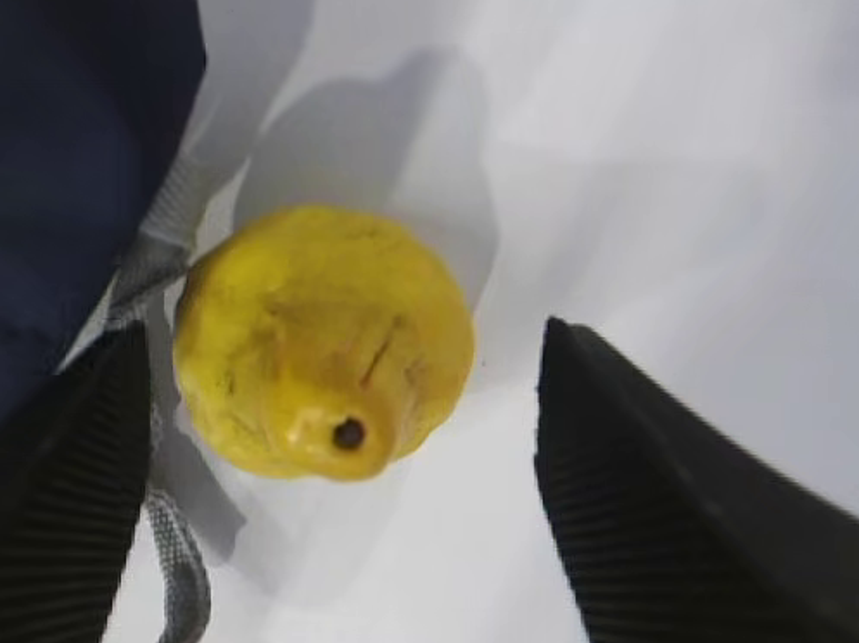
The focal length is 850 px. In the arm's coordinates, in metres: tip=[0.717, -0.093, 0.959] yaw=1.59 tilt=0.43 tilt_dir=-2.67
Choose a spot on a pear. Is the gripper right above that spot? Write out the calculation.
Pear: at (322, 339)
Going straight down, the gripper lands at: (407, 287)
Gap right in the image ≈ -0.016 m
Gap up in the image ≈ -0.009 m
Image right, in the arm's axes = (cos(yaw), sin(yaw)) = (cos(1.59), sin(1.59)) = (-0.019, 1.000)
Image up, in the arm's axes = (-sin(yaw), cos(yaw)) = (-1.000, -0.019)
Move = gap right × image right + gap up × image up = -0.016 × (-0.019, 1.000) + (-0.009) × (-1.000, -0.019) = (0.009, -0.016) m
New position = tip + move = (0.717, -0.093) + (0.009, -0.016) = (0.726, -0.109) m
Distance to move = √(0.009² + (-0.016)²) = 0.018 m
Lined up (within 0.02 m)? 0.018 < 0.02, so yes
